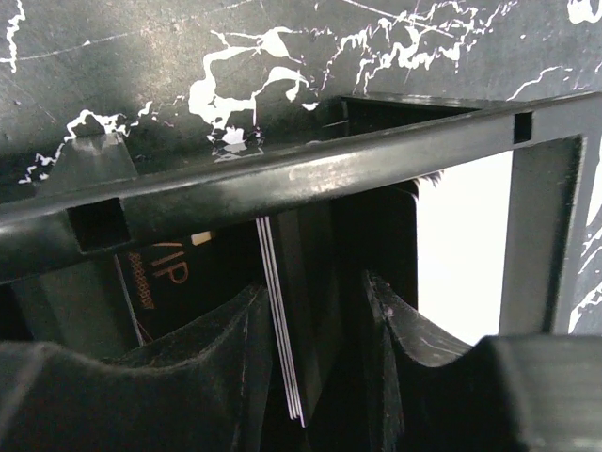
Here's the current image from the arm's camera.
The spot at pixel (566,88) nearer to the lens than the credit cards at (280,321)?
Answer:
No.
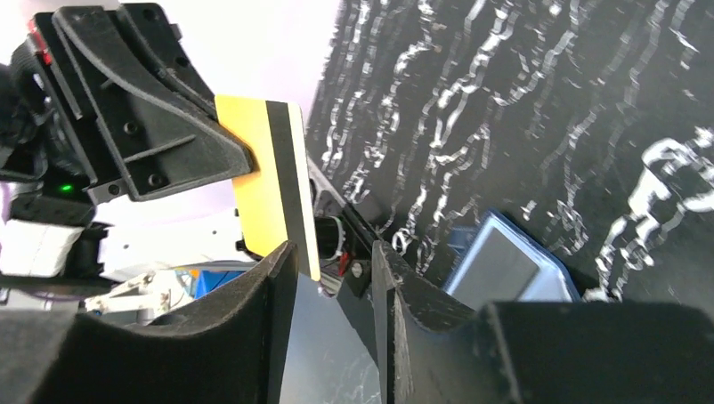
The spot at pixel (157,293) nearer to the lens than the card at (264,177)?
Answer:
No.
